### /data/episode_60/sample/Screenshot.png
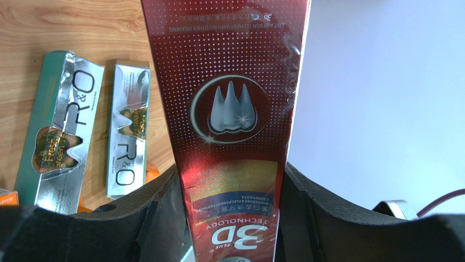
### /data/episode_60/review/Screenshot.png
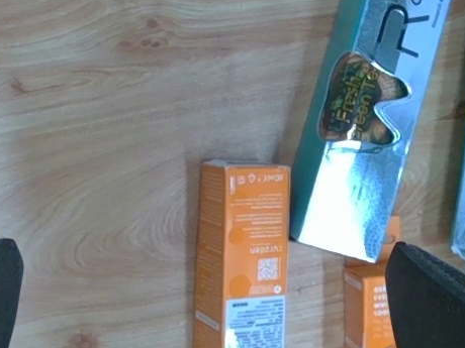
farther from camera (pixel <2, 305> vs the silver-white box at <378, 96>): the silver-white box at <378, 96>
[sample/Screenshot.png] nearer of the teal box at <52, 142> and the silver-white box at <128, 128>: the teal box
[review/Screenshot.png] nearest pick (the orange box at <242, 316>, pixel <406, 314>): pixel <406, 314>
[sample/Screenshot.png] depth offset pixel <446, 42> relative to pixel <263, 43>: 51.4 cm
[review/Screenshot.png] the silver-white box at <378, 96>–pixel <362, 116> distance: 1.4 cm
